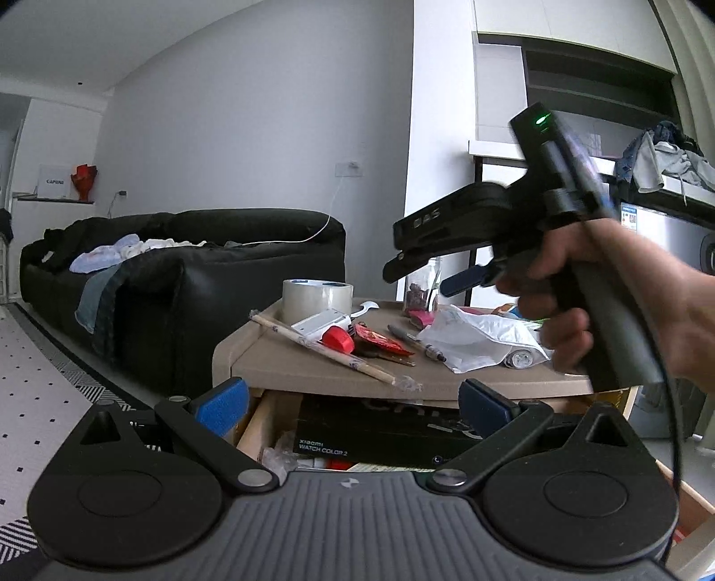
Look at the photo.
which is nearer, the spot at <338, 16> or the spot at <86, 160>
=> spot at <338, 16>
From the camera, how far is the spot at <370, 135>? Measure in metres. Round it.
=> 1.6
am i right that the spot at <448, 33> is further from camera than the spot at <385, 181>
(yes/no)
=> no
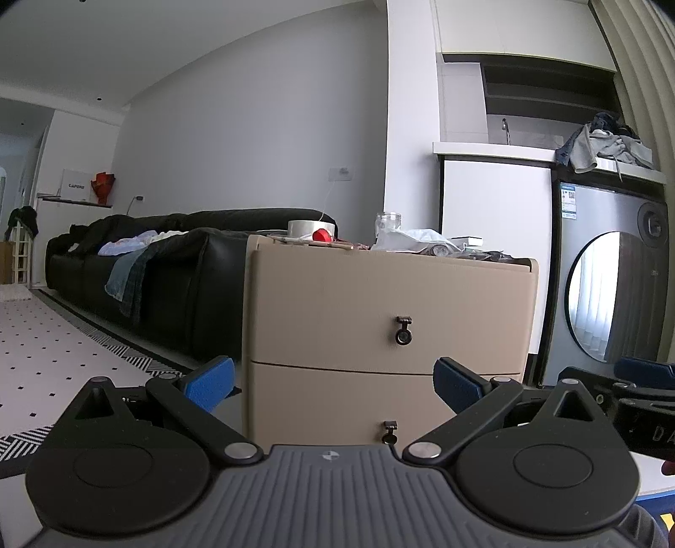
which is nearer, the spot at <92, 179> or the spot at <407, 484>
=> spot at <407, 484>
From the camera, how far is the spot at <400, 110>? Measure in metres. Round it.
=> 1.3
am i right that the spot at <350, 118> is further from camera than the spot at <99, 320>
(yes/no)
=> yes
